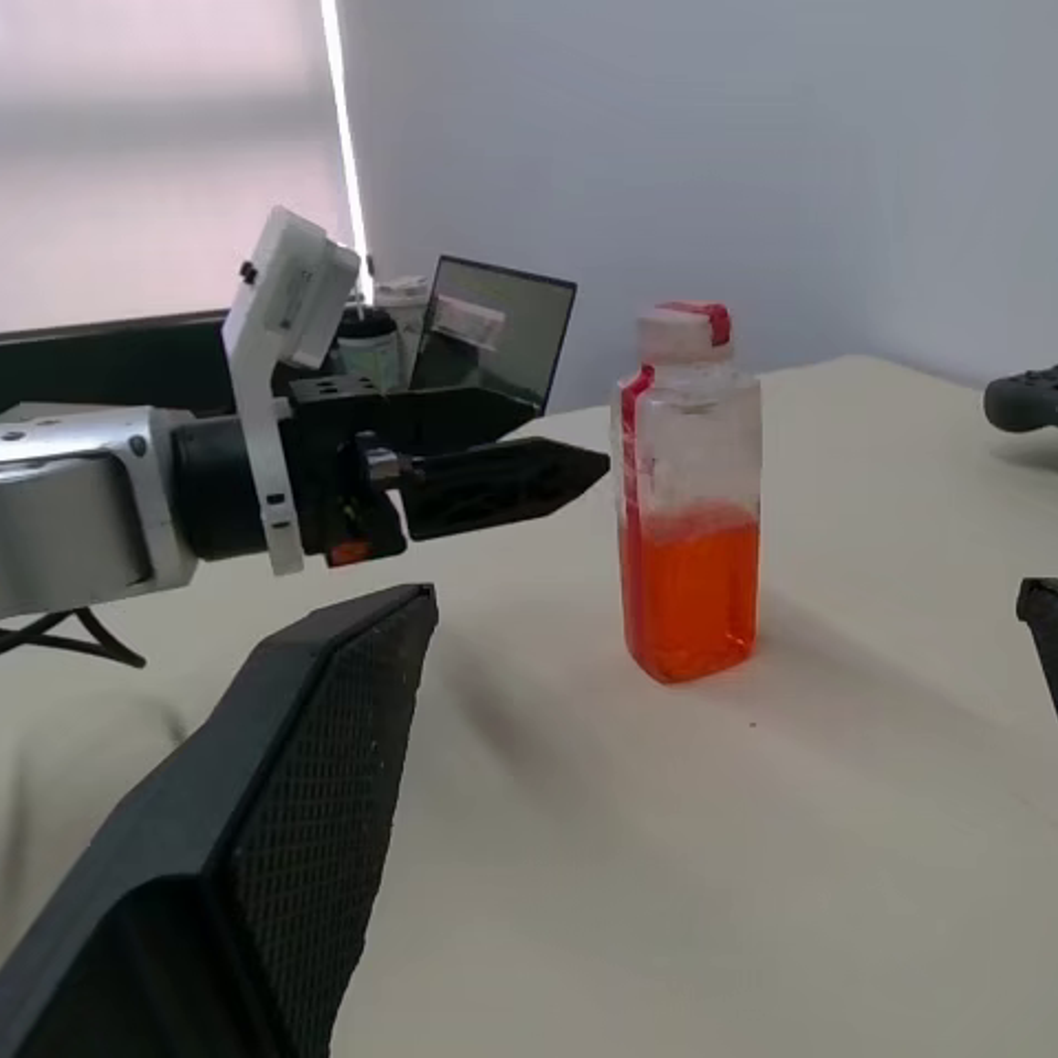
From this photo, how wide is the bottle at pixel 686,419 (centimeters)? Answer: About 6.2 centimeters, judging by the image.
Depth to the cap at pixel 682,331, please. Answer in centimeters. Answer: The cap at pixel 682,331 sits about 34.8 centimeters away.
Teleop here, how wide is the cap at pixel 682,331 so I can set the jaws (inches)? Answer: Somewhere near 1.4 inches.
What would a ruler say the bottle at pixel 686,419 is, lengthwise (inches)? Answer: 6.4 inches.
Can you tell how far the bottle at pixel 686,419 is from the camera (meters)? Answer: The camera is 0.349 meters from the bottle at pixel 686,419.
